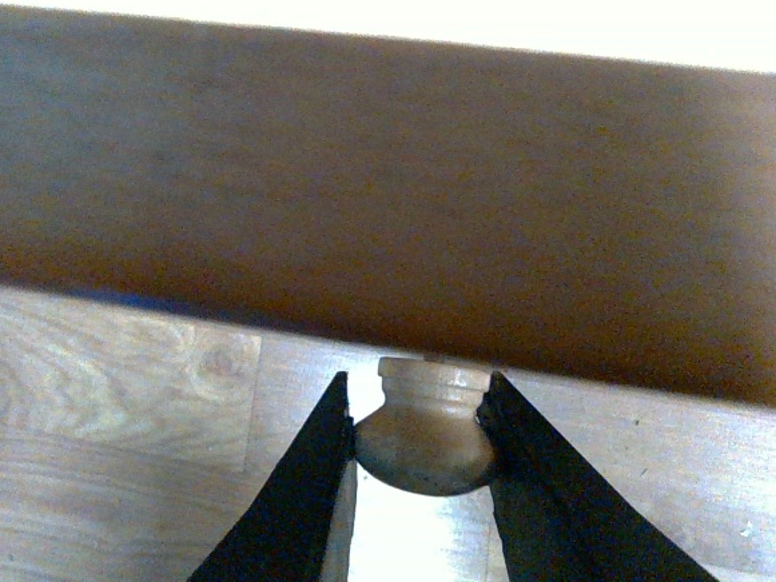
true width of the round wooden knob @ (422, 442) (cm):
2
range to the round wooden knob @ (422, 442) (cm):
8
